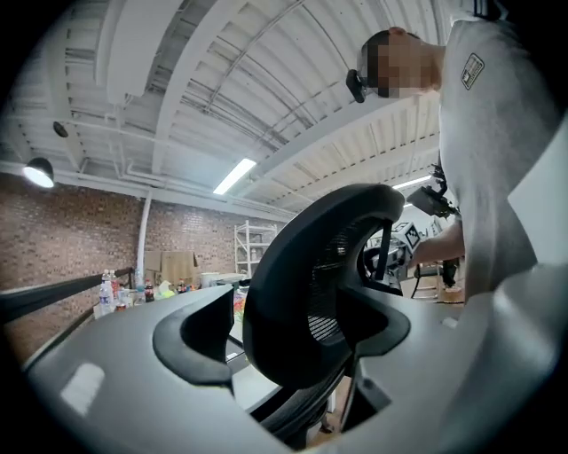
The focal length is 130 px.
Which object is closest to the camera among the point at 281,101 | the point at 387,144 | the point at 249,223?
the point at 281,101

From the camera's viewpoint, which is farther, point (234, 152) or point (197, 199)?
point (197, 199)

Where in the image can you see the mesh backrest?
[328,276]

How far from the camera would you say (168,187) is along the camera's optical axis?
224.6 cm

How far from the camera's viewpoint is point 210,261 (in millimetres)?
2842

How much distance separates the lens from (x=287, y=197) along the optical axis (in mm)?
4247

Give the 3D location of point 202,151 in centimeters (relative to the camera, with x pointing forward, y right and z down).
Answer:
(199.7, -147.0, -132.1)

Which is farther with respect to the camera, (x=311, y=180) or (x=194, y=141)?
(x=311, y=180)

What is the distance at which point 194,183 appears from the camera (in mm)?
2879

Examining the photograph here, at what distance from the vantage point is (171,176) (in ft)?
7.895

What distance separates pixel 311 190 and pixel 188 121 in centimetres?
316.7

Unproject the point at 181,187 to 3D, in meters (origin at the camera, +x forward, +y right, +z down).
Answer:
(2.406, -2.225, -0.806)

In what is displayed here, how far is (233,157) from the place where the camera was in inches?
90.99

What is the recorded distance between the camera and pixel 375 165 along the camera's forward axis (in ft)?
8.406

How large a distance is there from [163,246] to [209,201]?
58.70 inches

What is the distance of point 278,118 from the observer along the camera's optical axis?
1.640 meters

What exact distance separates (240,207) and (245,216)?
0.335 m

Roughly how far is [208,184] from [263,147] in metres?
1.801
